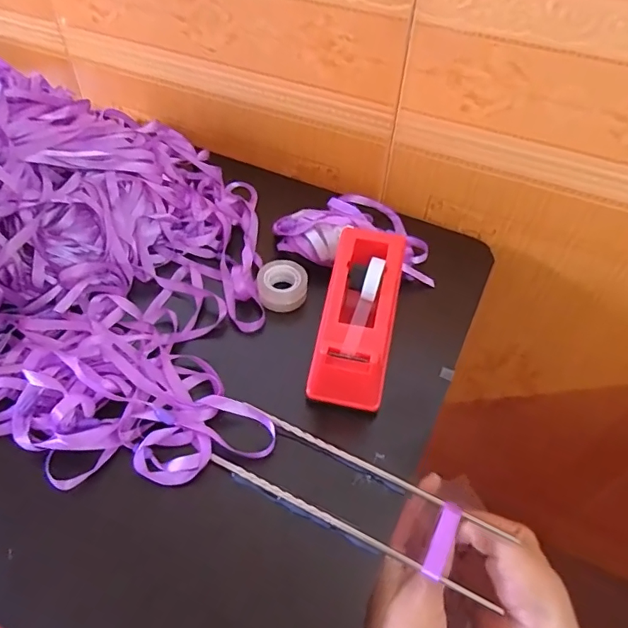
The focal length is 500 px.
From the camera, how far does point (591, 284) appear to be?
568mm

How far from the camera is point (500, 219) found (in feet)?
1.815

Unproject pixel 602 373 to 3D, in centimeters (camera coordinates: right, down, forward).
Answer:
(37.7, 7.8, 65.8)

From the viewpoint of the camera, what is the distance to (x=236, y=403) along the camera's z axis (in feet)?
1.304

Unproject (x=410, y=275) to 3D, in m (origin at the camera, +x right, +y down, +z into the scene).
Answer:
(0.095, -0.038, 0.492)

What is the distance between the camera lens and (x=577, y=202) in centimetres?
50.5

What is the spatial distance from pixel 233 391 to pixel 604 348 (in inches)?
18.46

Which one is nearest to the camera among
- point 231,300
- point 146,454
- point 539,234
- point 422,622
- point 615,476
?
point 422,622

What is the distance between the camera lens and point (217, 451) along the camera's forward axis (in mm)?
379

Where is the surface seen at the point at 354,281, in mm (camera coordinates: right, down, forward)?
(34, -27, 416)

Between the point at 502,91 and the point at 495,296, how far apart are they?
0.868 ft

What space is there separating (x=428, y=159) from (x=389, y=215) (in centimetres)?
7.2

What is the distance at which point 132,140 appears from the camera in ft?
1.742

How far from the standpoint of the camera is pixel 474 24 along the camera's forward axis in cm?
43.2

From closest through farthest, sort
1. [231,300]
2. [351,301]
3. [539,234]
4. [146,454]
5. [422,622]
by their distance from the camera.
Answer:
1. [422,622]
2. [146,454]
3. [351,301]
4. [231,300]
5. [539,234]

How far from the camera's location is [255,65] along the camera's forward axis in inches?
21.72

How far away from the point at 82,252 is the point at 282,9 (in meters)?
0.310

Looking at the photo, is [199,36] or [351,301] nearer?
[351,301]

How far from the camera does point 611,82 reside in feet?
1.367

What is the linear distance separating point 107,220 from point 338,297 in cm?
24.2

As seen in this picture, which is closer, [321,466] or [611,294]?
[321,466]

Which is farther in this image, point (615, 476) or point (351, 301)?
point (615, 476)

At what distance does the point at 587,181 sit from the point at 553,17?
156 mm
